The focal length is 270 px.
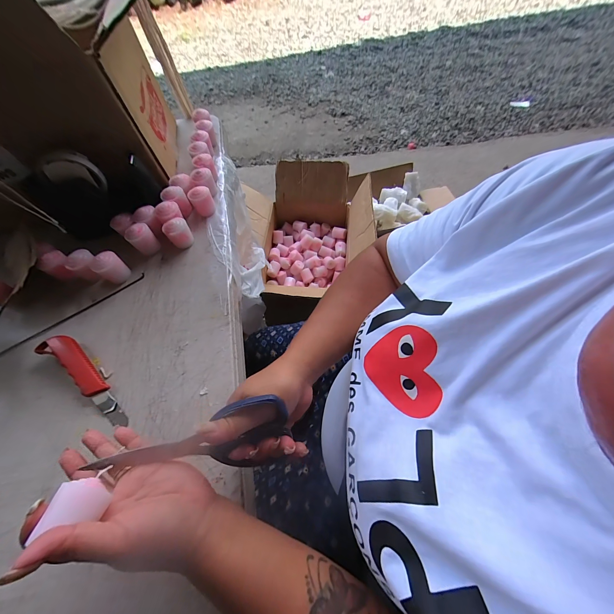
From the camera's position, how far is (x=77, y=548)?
0.173 metres

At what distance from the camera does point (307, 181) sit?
3.013ft

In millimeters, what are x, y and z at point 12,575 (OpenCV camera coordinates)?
(-170, 155, 156)

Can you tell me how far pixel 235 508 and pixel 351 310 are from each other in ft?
0.737

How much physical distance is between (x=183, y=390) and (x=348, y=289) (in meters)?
0.244

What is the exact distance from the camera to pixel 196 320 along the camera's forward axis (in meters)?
0.392

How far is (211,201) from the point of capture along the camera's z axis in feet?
1.573

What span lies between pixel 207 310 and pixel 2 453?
0.937ft

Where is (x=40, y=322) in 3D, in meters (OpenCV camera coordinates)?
(-0.406, 0.024, 0.413)

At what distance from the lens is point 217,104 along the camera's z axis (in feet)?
7.329

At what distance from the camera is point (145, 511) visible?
203mm

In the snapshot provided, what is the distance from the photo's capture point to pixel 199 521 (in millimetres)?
218

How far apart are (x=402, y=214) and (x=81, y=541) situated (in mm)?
1198

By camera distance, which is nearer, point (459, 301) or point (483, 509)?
point (483, 509)

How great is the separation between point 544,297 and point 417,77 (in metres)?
2.762

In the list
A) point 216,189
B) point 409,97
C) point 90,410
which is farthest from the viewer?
point 409,97

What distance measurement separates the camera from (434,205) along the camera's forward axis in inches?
46.06

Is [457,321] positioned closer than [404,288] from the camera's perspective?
Yes

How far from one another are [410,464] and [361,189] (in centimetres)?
80.8

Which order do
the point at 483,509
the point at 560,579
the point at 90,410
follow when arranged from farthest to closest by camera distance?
the point at 90,410 > the point at 483,509 > the point at 560,579

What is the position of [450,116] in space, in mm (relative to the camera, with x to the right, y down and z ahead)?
(985, -1308, 1863)

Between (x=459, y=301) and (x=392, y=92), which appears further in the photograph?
(x=392, y=92)

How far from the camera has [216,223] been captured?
0.481 m
